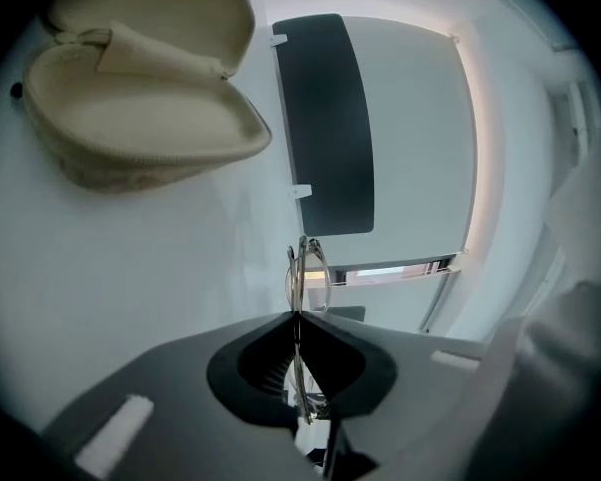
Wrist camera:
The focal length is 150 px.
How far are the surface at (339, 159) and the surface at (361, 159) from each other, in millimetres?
Estimated: 66 millimetres.
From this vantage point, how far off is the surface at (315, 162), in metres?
I'd estimate 0.421 metres.
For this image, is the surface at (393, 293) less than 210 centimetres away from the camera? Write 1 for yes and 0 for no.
1
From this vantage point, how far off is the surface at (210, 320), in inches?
The depth is 4.0 inches.
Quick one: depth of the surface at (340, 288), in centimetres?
89.8 centimetres from the camera.
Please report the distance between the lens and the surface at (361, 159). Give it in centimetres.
The surface at (361, 159) sits about 39.9 centimetres away.
